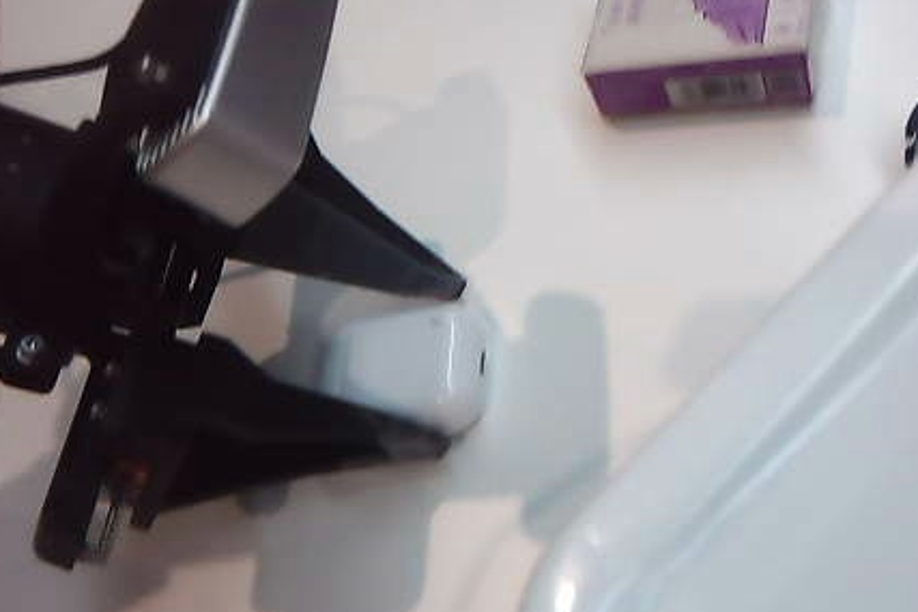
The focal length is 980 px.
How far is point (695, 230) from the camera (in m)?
0.314
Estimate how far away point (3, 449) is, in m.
0.360
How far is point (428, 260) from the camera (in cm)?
30.8
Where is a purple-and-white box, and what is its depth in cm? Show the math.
Pixel: (706, 24)
Opposite edges: (589, 32), (821, 18)
Size in pixels = √((821 − 589)² + (32 − 18)²) = 232 px
Actual size ≈ 7.6 cm
Distance from the camera = focal length × actual size / size in pixels = 980 × 7.6 / 232 = 32.1 cm
